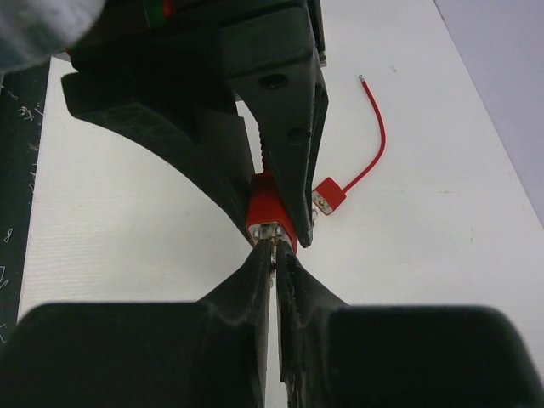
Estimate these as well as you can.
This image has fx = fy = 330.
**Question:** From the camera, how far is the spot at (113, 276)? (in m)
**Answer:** About 0.283 meters.

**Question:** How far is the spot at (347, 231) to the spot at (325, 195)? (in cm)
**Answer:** 5.3 centimeters or so.

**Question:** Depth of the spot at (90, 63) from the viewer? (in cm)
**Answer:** It's 8.3 centimeters away.

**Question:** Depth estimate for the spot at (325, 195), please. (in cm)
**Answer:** It's 38.0 centimeters away.

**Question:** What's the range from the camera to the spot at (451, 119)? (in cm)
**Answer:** 57.1 centimeters, roughly.

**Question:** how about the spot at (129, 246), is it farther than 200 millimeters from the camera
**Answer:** yes

